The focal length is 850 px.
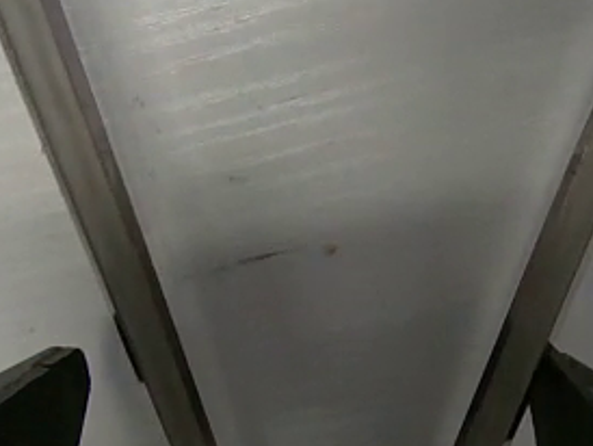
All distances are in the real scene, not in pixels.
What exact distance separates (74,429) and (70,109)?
5.5cm

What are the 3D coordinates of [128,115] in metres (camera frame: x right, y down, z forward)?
(-0.028, -0.018, 0.146)

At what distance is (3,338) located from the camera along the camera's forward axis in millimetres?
163

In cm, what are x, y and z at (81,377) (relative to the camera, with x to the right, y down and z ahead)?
(-3.9, 2.8, 15.4)

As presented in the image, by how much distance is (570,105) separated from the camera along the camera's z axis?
140mm

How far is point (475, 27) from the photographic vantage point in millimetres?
137

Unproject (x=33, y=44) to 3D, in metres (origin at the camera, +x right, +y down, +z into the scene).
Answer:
(-0.043, -0.029, 0.142)

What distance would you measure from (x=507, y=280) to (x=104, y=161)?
74 mm

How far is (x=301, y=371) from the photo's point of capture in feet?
0.529

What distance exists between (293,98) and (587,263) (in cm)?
6.0

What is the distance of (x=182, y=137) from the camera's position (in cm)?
14.7

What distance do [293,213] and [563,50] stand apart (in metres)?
0.053

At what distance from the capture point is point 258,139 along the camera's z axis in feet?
0.479

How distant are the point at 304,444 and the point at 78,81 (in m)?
0.081

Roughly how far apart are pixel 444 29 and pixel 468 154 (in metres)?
0.021

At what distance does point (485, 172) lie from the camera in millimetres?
145

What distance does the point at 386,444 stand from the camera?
6.54 inches

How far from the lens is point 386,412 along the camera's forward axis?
0.163 metres
